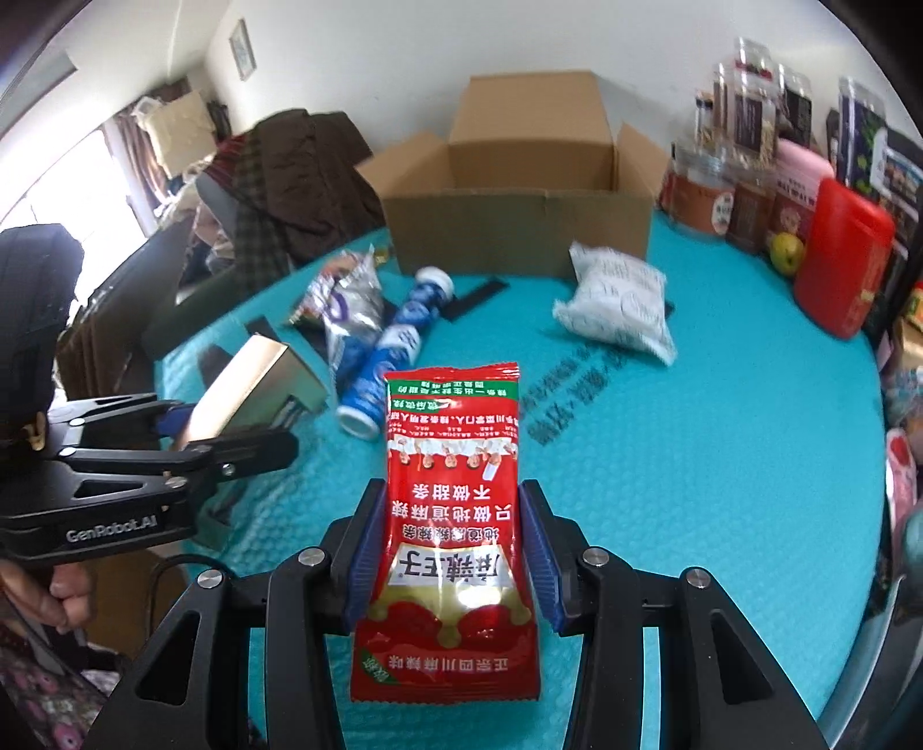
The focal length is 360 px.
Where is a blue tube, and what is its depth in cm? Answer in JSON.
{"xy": [360, 412], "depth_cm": 20.1}
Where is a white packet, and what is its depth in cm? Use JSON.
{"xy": [616, 306], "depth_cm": 21.1}
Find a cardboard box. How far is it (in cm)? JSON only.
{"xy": [530, 173], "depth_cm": 41.9}
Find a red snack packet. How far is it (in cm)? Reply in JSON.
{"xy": [447, 631], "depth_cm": 8.9}
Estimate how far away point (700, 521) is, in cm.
14.6
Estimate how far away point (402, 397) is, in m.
0.14
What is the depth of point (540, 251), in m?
0.28
